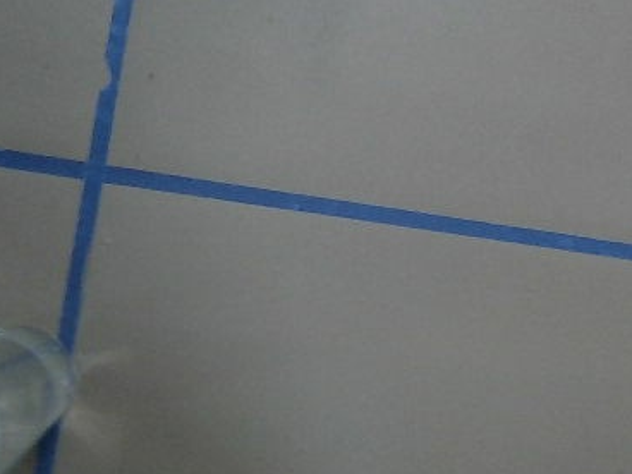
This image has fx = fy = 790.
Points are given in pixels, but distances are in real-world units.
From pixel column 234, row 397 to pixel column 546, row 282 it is twenty centimetres.
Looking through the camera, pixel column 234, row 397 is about forty-six centimetres away.
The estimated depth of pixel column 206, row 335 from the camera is forty-six centimetres.
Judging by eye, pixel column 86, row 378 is forty-five centimetres from the camera.
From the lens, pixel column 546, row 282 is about forty-eight centimetres away.
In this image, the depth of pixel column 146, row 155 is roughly forty-five centimetres.
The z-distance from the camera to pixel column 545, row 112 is forty-eight centimetres.
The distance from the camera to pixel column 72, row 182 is forty-four centimetres.
